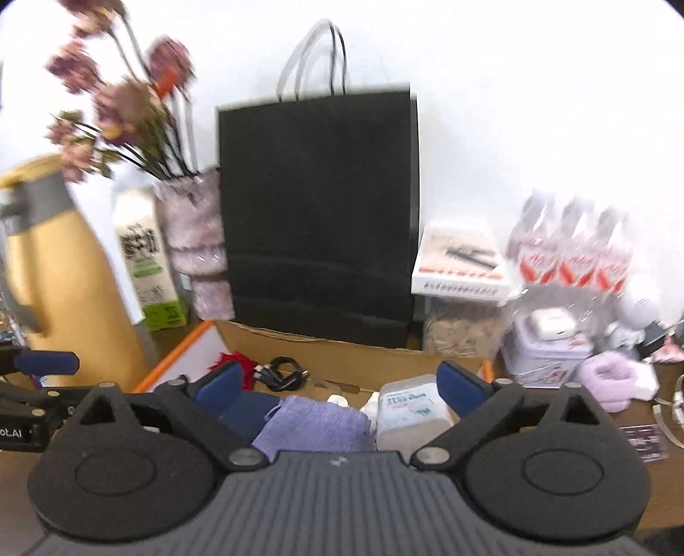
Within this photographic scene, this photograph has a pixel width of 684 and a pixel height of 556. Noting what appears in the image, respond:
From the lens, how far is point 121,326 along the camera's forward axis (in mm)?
290

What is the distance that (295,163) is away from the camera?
1.113ft

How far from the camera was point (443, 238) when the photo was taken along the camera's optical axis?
15.07 inches

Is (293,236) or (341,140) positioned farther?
(293,236)

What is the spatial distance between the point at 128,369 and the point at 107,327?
0.06 metres

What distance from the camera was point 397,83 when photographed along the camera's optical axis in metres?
0.35

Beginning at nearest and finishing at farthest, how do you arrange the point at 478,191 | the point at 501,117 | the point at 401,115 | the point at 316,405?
1. the point at 401,115
2. the point at 316,405
3. the point at 501,117
4. the point at 478,191

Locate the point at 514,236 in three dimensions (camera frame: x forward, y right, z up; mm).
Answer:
(390, 236, 68)

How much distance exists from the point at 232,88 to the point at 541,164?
46.7cm

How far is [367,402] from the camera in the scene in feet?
1.10

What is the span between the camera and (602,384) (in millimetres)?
266

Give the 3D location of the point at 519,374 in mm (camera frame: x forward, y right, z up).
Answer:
(340, 218, -108)

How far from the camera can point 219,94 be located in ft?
1.37

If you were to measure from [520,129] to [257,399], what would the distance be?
456 millimetres

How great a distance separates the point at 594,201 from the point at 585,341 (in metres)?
0.19

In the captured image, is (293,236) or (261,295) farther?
(261,295)

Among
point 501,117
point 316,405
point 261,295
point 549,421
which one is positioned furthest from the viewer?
point 261,295

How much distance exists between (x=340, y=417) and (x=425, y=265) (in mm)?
172

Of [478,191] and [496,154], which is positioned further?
[478,191]

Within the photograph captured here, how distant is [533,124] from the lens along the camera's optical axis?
32.0cm

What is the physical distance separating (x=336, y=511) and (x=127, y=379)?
0.36 m

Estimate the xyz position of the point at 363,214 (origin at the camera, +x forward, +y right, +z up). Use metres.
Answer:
(0.337, 0.022, 0.078)

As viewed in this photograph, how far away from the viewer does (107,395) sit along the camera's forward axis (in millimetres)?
68
